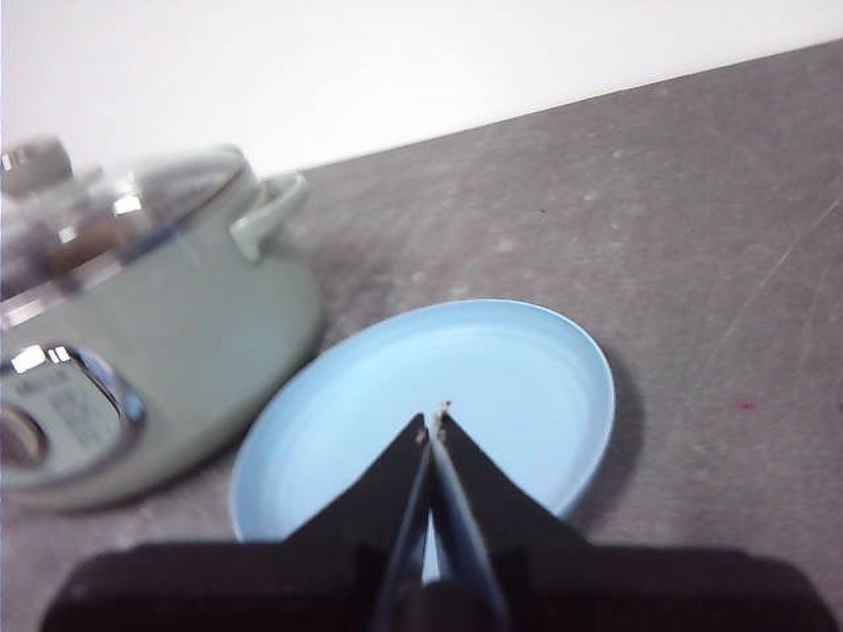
- What's the sideways correction so the jaws line up with the plate @ <527, 382>?
- right by 5.3 cm
- After a 40 cm push forward along its pointing axis, is the end effector still shy of the plate @ <527, 382>? (Y/N)
- N
